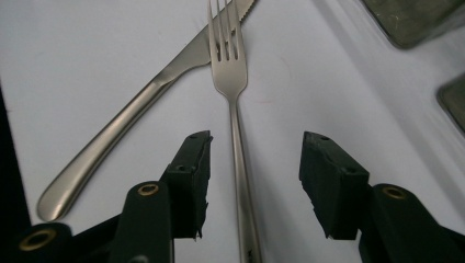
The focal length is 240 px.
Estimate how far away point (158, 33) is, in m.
0.17
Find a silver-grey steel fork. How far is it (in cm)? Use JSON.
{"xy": [230, 82], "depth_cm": 15.9}
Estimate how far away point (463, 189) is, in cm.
13.5
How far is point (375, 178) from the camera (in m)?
0.14
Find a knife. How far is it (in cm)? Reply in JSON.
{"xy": [136, 115], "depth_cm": 15.2}
